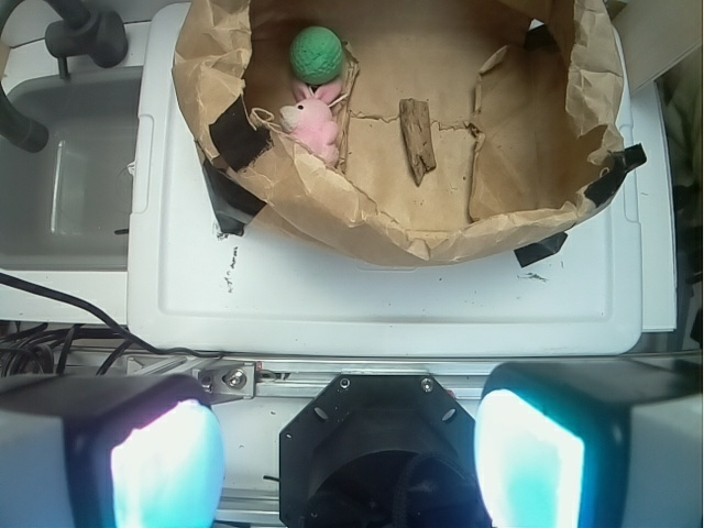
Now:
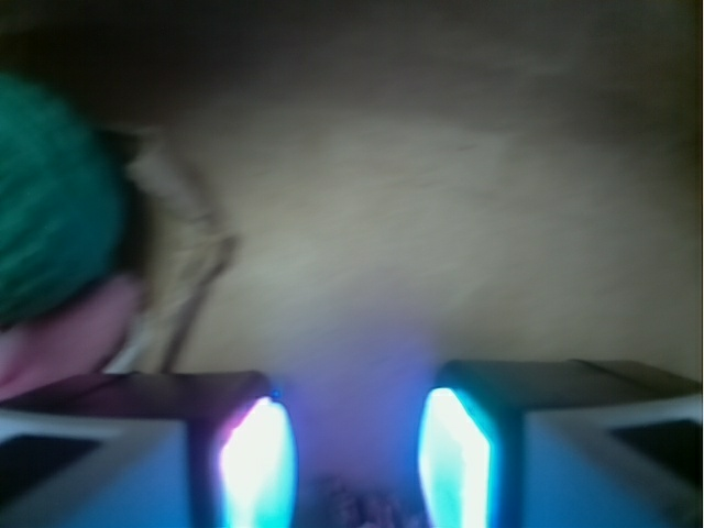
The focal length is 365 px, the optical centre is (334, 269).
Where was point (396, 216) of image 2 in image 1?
[390, 58]
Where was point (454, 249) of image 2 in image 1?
[403, 63]
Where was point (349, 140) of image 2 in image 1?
[376, 44]
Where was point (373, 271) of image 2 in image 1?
[387, 70]
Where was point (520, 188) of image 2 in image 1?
[414, 48]
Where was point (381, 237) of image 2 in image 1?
[387, 63]
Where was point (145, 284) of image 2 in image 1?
[341, 79]
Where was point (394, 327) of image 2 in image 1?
[394, 81]
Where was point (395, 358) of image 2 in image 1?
[396, 86]
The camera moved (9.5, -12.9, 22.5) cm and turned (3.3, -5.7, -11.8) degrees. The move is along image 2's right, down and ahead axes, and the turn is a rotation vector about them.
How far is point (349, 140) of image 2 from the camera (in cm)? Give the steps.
Same point in image 1: (376, 44)
Lens distortion: small
Corrected for the turn = (376, 44) rotated by (-3.3, 5.7, 11.8) degrees = (454, 84)
Shift in x = 454 - 349 = 105 px
Pixels from centre = 454 - 334 = 120 px
Depth = (focal length · move right - pixels from centre · move ahead) / shift = (365 · 9.5 - 120 · 22.5) / 105 = (3467.5 - 2700) / 105 = 767.5 / 105 = 7.3 cm
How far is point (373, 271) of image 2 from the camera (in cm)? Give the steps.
Same point in image 1: (387, 70)
Lens distortion: small
Corrected for the turn = (387, 70) rotated by (-3.3, 5.7, 11.8) degrees = (460, 110)
Shift in y = 110 - 271 = -161 px
Pixels from centre = 110 - 269 = -159 px
Depth = (focal length · move down - pixels from centre · move ahead) / shift = (365 · (-12.9) - (-159) · 22.5) / (-161) = (-4708.5 - (-3577.5)) / (-161) = -1131 / (-161) = 7.0 cm
